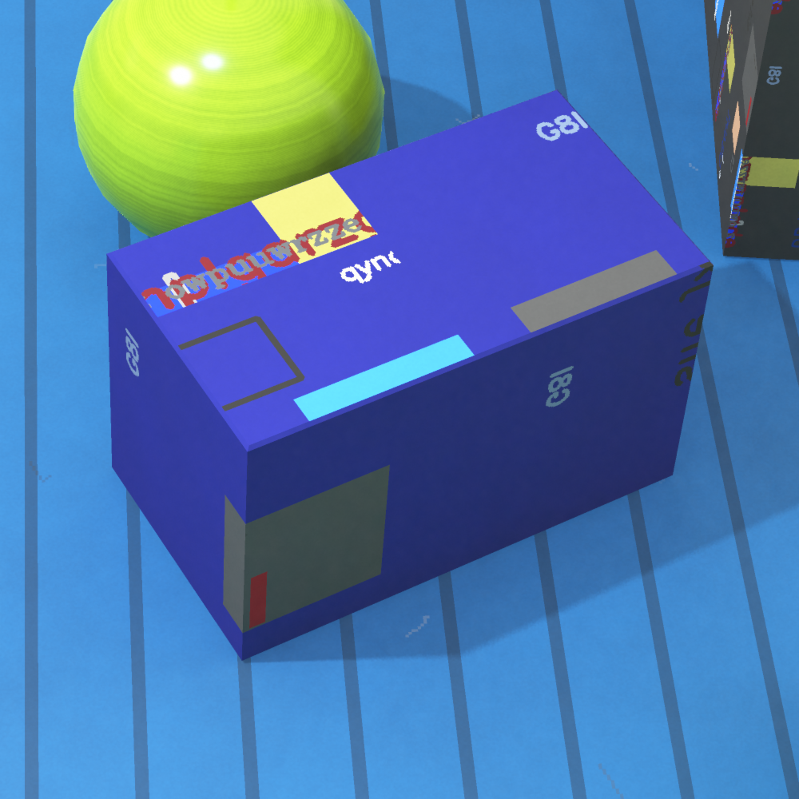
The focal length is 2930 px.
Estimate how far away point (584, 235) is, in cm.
64.2
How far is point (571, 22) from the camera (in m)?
0.80
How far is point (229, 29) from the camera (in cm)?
68.6
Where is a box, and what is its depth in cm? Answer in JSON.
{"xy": [400, 367], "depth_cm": 61.3}
